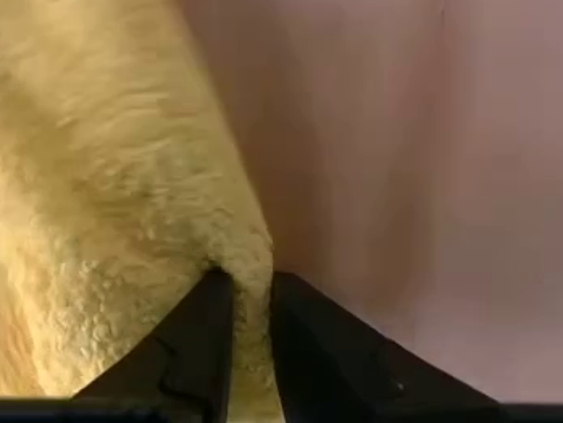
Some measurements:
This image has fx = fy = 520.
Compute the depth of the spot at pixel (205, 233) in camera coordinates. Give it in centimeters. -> roughly 10.0 centimeters
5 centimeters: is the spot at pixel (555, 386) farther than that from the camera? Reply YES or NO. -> YES
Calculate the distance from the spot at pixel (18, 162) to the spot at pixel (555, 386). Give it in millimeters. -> roughly 114 millimeters
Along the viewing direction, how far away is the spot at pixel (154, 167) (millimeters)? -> roughly 97 millimeters
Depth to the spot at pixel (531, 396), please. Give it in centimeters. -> roughly 11.0 centimeters
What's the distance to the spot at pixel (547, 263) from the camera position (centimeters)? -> roughly 10.2 centimeters
